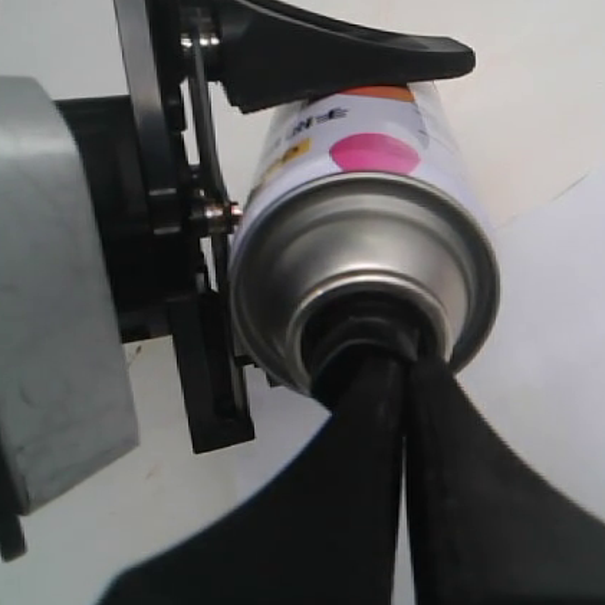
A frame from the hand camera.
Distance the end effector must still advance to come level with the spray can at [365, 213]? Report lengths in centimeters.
3.2
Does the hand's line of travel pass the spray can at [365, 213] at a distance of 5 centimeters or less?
Yes
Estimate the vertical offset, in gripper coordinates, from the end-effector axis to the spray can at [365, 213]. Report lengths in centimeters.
up by 3.1
